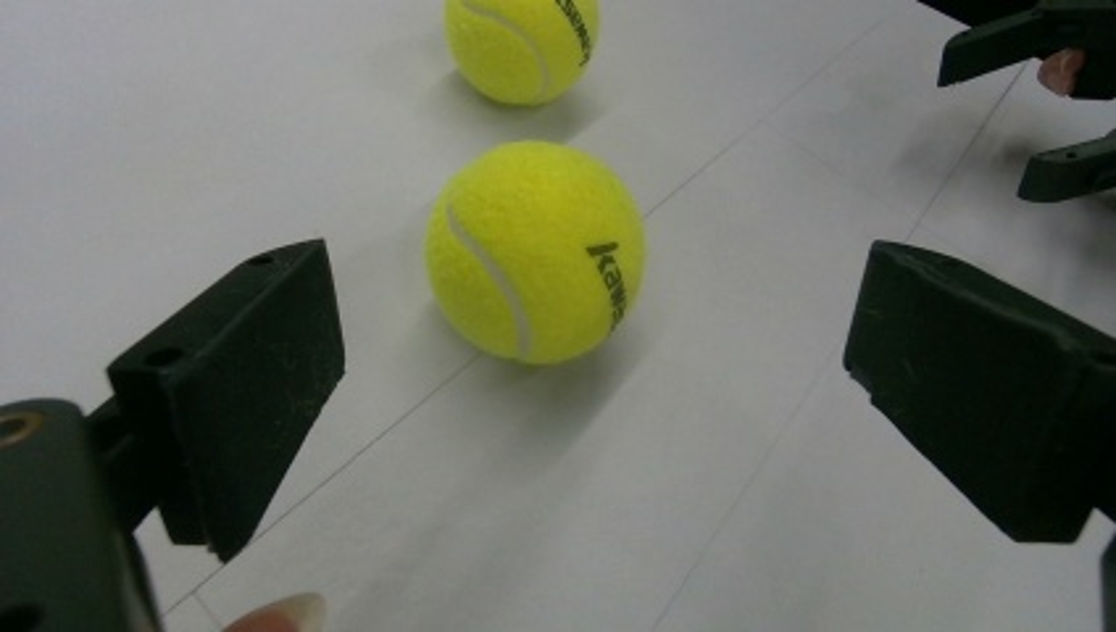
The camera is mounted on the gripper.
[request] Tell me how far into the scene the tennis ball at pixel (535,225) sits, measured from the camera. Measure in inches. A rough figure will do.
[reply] 6
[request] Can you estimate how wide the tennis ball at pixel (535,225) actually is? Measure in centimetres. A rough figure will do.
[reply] 6
